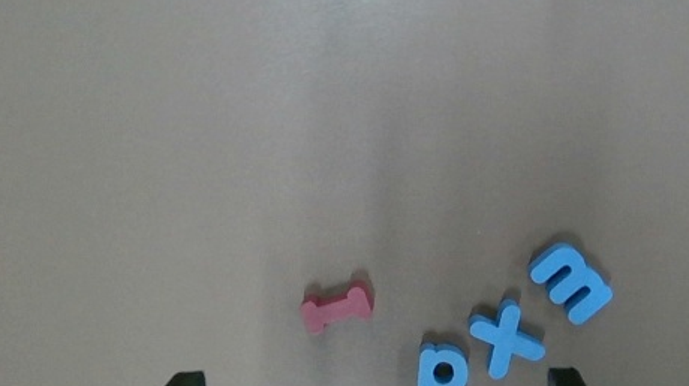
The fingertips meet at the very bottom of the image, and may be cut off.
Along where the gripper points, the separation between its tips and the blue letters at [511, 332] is 106 millimetres.
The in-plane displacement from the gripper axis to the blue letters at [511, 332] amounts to 57 millimetres right and 30 millimetres down.
